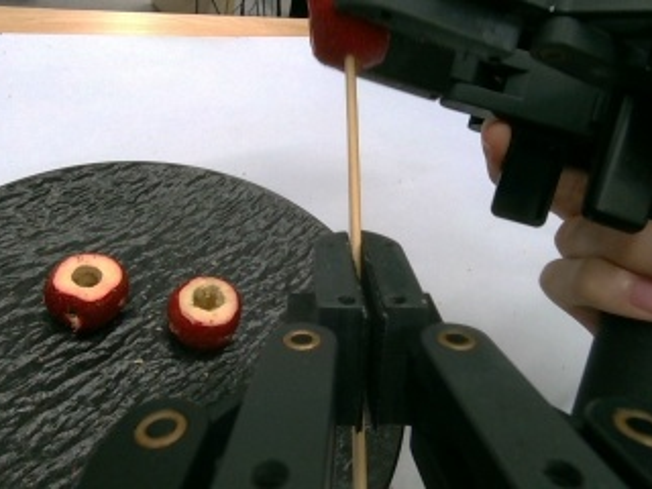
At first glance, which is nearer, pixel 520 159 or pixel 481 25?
pixel 481 25

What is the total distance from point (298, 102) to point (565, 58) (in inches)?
12.03

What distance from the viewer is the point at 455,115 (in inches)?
18.28

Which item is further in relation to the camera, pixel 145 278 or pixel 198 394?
pixel 145 278

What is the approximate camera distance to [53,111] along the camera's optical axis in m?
0.277

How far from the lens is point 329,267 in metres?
0.091

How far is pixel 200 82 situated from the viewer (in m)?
0.358

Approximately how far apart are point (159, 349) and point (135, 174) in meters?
0.100

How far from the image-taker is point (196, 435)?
0.055 meters

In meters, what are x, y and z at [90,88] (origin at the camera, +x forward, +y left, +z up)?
(0.306, 0.168, 0.111)

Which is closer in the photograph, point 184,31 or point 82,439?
point 82,439

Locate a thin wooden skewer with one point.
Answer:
(351, 153)

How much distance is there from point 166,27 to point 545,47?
406 millimetres

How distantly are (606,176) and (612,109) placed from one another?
1.9cm

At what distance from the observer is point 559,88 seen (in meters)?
0.144

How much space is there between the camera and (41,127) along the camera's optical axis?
264mm

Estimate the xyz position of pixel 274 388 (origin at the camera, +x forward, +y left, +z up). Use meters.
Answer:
(0.060, 0.007, -0.020)

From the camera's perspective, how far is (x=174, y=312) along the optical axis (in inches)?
6.98
